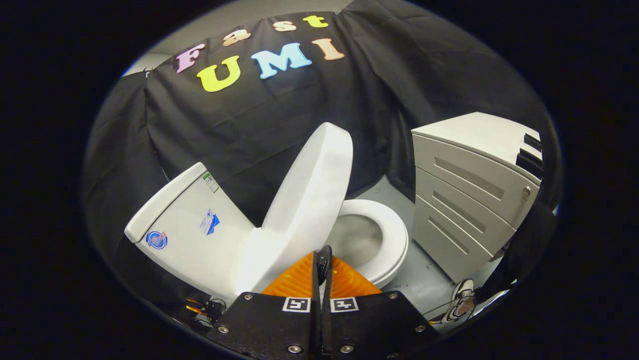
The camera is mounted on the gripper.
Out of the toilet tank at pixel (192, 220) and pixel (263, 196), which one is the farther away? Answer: pixel (263, 196)
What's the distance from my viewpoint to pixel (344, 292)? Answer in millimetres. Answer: approximately 81 mm
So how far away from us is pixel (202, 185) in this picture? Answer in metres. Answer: approximately 0.361 m
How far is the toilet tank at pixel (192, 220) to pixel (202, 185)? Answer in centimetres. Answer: approximately 12.9 cm
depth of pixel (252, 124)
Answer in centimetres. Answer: approximately 90.9 cm
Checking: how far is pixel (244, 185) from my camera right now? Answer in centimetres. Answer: approximately 102.6 cm
